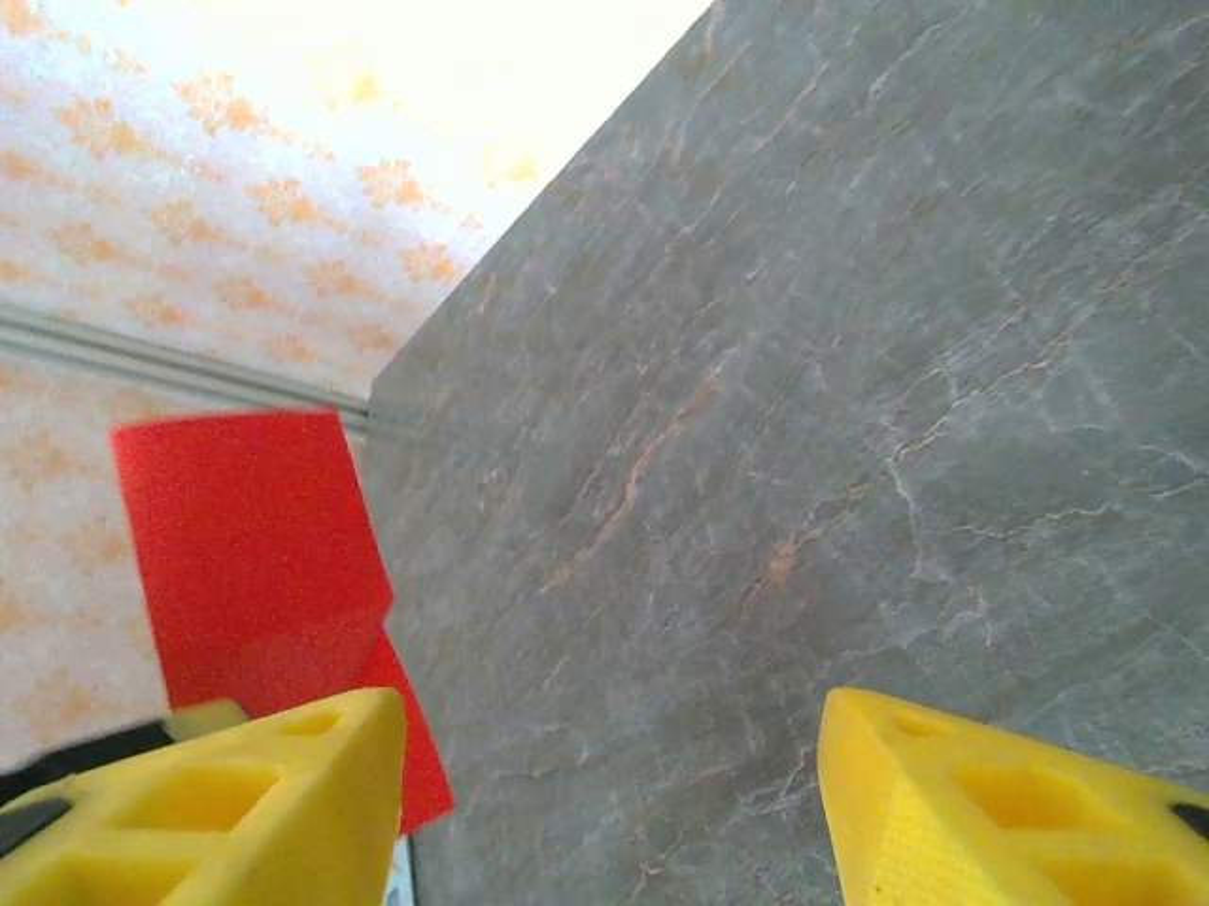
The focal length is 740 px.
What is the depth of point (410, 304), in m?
0.704
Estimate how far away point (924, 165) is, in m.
0.289
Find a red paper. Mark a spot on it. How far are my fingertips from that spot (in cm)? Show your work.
Where the fingertips would meet: at (615, 724), depth: about 9.3 cm
Red paper: at (267, 586), depth: about 30.2 cm
Ahead = object depth - fingertip depth = 30.2 - 9.3 = 20.9 cm
Right of the fingertips: about -14.2 cm
Down from the fingertips: about 2.2 cm
Straight-line distance = sqrt(ahead^2 + right^2 + down^2) = sqrt(20.9^2 + (-14.2)^2 + 2.2^2) = 25.4 cm
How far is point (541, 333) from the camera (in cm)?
52.3
